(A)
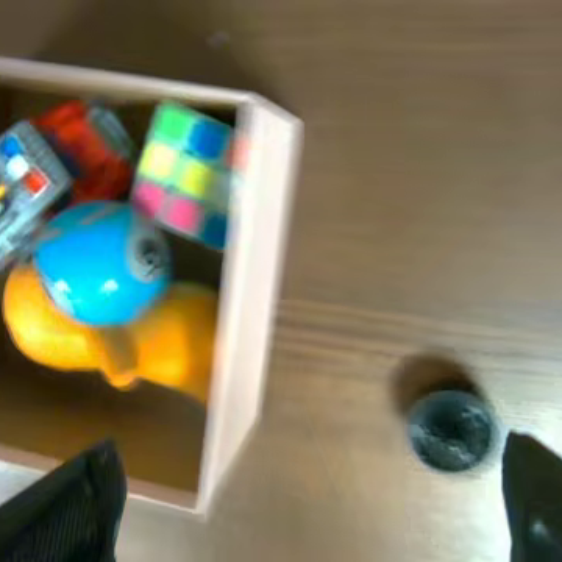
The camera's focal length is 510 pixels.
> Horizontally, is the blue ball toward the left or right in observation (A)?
left
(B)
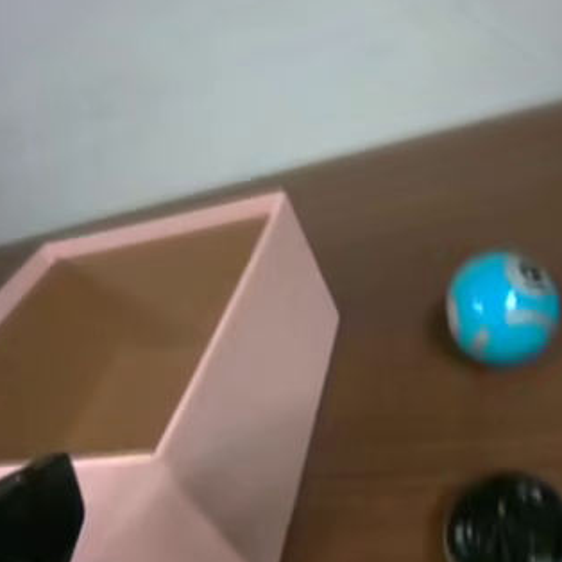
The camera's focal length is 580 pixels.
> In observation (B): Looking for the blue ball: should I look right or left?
right
